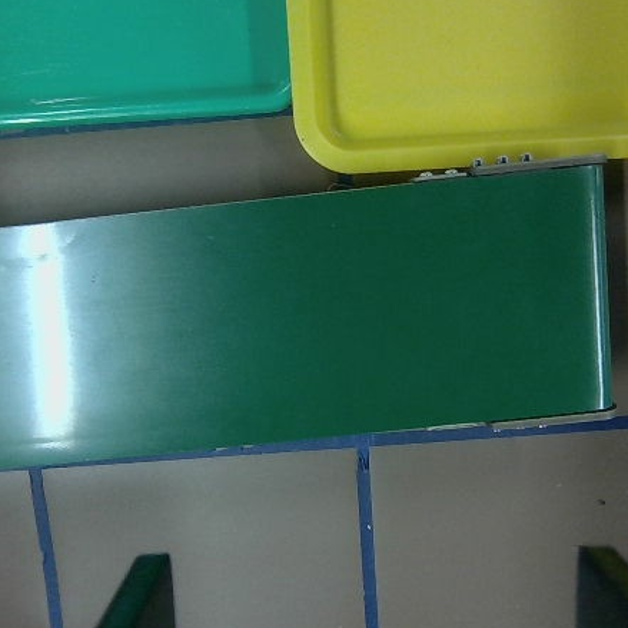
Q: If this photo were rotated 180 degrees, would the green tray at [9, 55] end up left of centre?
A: No
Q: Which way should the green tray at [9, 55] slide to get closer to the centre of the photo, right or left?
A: Right
